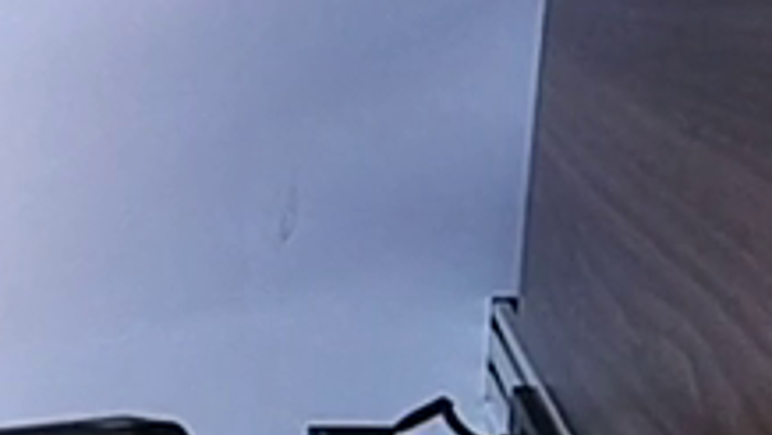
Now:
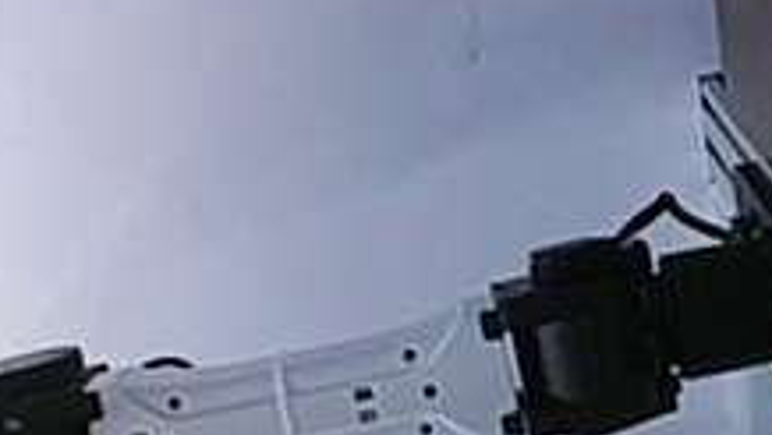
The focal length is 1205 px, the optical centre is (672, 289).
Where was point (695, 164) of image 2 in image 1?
[475, 379]
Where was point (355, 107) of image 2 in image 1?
[165, 257]
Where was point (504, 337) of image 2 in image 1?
out of view
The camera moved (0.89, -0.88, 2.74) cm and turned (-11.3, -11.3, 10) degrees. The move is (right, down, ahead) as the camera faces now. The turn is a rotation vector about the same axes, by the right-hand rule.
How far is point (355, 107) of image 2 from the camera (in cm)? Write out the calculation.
In image 1: (165, 257)
Lens distortion: too large to triangulate
Estimated depth ≈ 70.2 cm
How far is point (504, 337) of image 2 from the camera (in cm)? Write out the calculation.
In image 1: out of view, so can't triangulate
Estimated depth ≈ 52.9 cm
